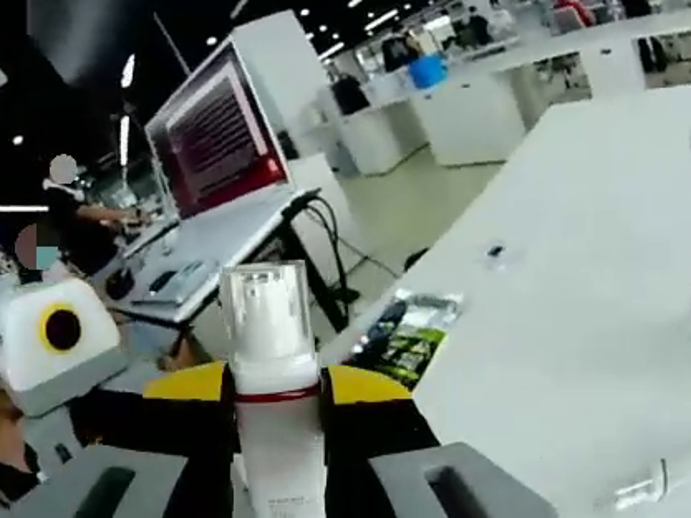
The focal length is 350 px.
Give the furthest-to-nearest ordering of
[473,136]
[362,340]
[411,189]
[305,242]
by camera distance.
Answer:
[411,189] → [473,136] → [305,242] → [362,340]

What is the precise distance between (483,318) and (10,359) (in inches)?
16.67

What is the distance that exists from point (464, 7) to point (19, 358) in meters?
6.380

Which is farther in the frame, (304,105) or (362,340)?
(304,105)

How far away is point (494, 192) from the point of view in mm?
629

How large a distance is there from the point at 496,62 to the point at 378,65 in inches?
124.68

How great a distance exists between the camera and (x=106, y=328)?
0.164 m

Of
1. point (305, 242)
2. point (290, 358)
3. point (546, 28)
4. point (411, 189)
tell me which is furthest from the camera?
point (546, 28)

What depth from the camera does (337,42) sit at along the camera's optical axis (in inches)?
192.70

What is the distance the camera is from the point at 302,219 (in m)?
1.969

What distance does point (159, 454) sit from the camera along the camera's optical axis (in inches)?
2.33

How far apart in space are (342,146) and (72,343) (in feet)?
13.970

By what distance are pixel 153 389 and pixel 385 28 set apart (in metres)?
6.328

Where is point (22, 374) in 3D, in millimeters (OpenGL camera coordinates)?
(-154, -67, -112)

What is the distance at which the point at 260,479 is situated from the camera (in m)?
0.106

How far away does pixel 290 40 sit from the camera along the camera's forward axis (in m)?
4.040

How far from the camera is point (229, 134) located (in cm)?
47.9

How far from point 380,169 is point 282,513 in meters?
3.791

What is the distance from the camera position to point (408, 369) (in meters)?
0.370

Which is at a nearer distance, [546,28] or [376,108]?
[376,108]

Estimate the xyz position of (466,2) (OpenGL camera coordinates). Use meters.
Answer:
(2.246, 4.046, -4.403)

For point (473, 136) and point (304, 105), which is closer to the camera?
point (473, 136)

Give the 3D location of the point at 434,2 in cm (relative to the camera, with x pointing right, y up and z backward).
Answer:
(176.7, 422.4, -467.7)
